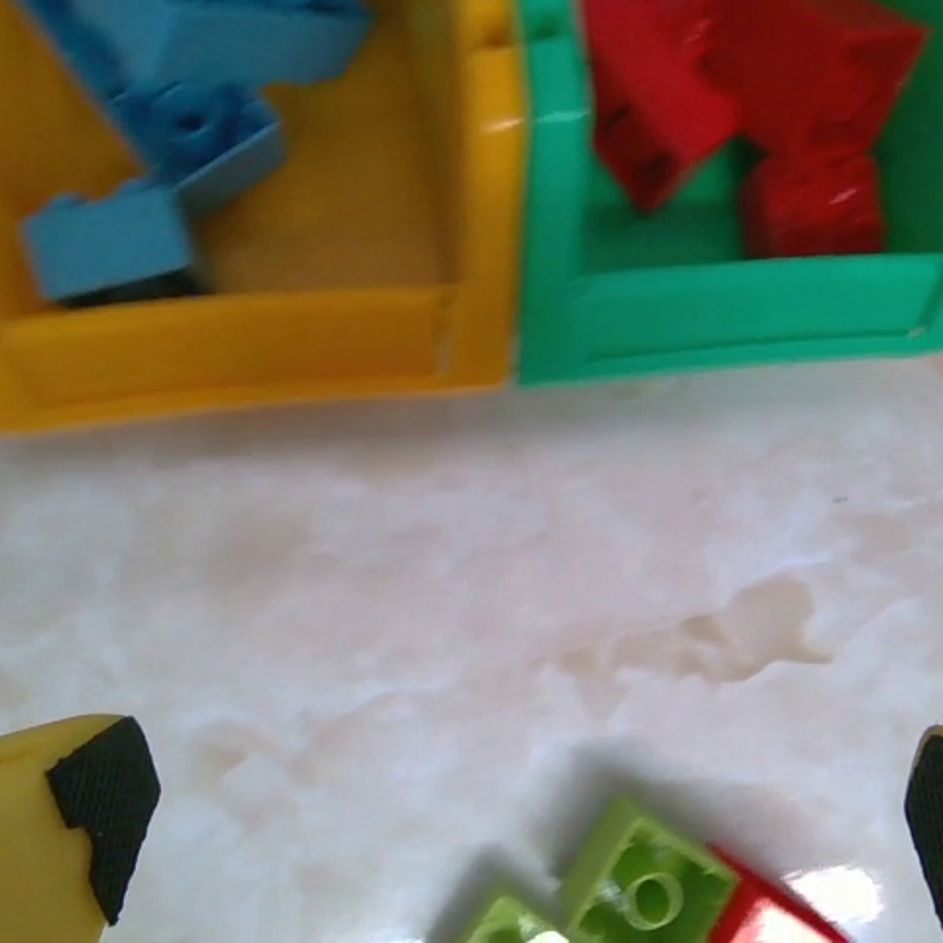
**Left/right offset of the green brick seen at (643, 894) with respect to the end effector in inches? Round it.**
1 inch right

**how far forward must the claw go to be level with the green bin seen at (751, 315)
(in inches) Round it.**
Around 4 inches

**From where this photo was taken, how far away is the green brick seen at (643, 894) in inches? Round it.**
Around 8 inches

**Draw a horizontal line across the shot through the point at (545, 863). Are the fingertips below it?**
No

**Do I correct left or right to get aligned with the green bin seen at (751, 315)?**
Right

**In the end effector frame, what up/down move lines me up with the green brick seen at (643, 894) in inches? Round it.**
4 inches down

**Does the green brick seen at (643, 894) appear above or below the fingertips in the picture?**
Below

